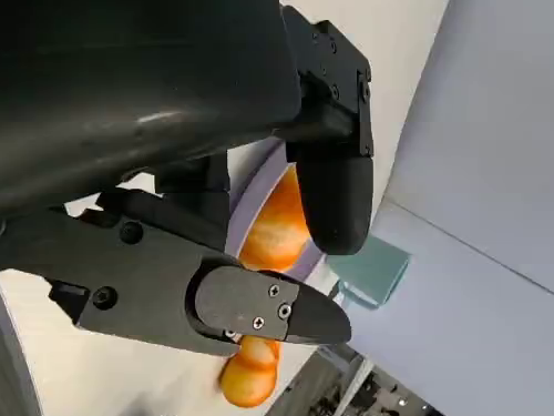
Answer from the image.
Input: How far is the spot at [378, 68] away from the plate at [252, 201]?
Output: about 22.5 cm
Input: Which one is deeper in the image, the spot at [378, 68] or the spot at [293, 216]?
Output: the spot at [378, 68]
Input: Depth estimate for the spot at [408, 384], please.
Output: about 86.0 cm
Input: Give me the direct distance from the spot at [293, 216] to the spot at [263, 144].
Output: about 5.4 cm
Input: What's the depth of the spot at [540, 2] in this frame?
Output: about 46.1 cm
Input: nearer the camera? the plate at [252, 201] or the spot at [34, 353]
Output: the spot at [34, 353]
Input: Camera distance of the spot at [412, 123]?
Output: about 62.2 cm
